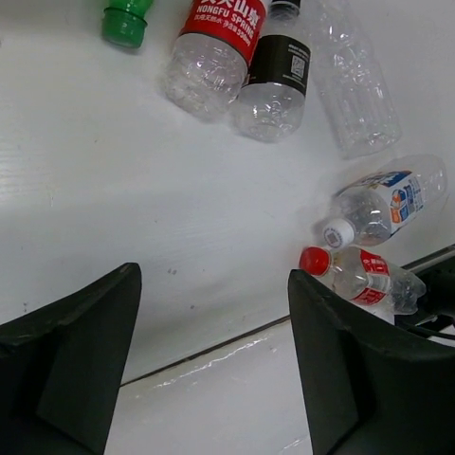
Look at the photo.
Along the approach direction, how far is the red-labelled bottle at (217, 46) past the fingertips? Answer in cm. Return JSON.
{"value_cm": 20.0}
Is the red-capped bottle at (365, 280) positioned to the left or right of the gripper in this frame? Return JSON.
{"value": "right"}
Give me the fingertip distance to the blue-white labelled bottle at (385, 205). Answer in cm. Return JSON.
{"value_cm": 30.5}
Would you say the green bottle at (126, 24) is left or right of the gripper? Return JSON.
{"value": "left"}
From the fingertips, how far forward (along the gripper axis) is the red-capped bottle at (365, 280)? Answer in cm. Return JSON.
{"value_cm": 13.5}
